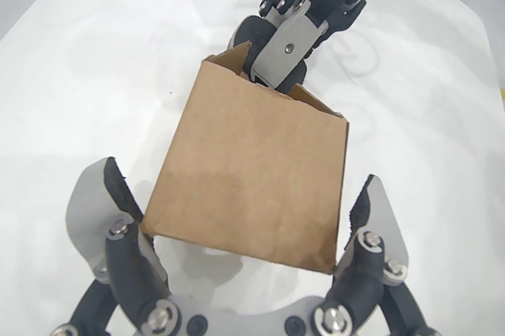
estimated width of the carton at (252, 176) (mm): 82
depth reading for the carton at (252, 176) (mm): 99
